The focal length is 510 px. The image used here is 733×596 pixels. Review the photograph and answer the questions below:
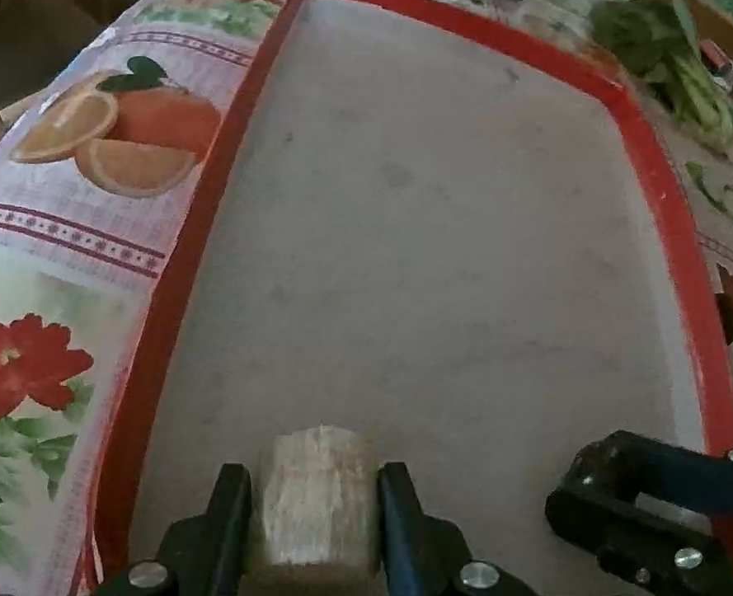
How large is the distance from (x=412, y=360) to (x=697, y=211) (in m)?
0.239

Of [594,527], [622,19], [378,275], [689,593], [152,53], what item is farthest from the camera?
[622,19]

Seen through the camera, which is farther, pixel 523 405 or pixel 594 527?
pixel 523 405

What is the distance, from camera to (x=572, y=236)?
0.212m

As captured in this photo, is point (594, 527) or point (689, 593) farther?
point (594, 527)

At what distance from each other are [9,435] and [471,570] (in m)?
0.122

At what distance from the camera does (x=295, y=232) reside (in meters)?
0.172

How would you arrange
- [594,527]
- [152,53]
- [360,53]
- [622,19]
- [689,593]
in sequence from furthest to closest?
[622,19] > [360,53] > [152,53] > [594,527] > [689,593]

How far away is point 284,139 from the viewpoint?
0.195 m

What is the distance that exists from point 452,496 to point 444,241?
0.093m

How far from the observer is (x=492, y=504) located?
0.460 feet

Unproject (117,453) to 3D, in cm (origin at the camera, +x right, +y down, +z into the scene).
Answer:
(-5.6, 3.5, 10.0)

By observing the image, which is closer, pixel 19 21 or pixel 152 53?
pixel 152 53

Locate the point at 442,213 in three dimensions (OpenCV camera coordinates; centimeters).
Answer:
(3.0, -3.3, 19.6)

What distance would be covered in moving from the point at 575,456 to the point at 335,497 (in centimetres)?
9.8

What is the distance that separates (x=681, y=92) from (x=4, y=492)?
0.472 m

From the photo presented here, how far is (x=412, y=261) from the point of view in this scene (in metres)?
0.179

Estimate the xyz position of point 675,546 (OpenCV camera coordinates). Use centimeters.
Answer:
(7.9, 5.9, 9.8)

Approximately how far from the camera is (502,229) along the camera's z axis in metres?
0.201

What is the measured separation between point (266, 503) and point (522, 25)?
372 millimetres

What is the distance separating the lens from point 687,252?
20.0cm

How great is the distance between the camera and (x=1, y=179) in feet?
0.490

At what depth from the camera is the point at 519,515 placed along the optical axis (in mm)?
141
